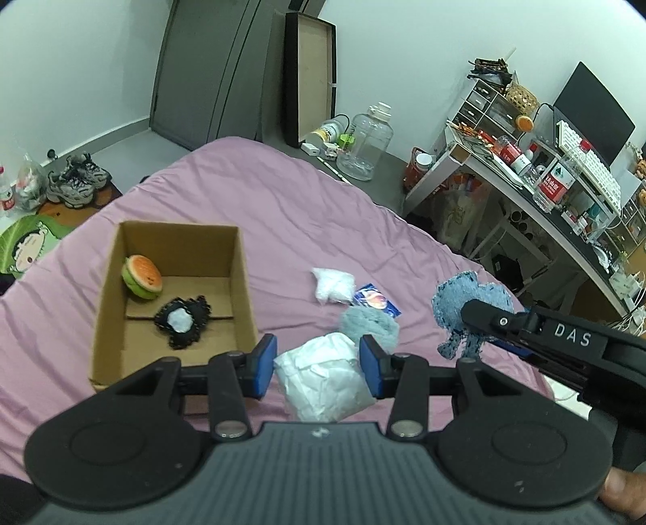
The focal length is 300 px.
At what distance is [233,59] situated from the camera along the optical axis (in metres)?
1.04

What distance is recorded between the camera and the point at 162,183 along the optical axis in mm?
482

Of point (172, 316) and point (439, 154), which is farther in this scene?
point (439, 154)

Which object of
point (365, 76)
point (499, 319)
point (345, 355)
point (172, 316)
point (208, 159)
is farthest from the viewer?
point (365, 76)

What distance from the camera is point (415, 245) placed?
2.026 ft

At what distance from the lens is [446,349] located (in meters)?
0.20

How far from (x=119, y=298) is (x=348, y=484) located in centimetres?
33.7

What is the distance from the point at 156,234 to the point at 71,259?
0.16 meters

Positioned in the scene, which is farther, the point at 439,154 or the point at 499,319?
the point at 439,154

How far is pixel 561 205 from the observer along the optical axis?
30.47 inches

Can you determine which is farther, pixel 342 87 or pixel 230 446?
pixel 342 87

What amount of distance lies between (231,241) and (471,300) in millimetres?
282

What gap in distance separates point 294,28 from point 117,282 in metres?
0.74

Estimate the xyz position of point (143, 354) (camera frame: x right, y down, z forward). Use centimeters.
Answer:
(-19.9, 9.6, 28.9)

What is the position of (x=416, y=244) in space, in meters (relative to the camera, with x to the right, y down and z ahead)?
(0.208, -0.054, 0.622)

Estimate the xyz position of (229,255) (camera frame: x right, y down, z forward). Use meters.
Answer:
(-0.116, -0.018, 0.378)

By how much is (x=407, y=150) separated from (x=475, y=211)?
350 millimetres

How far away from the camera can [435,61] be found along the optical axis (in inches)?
31.68

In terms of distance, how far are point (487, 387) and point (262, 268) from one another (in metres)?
0.40

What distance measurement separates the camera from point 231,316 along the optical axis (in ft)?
1.20

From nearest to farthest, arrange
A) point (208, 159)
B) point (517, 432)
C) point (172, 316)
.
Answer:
point (517, 432), point (172, 316), point (208, 159)

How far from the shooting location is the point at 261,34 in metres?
0.94

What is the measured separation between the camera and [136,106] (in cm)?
119.6
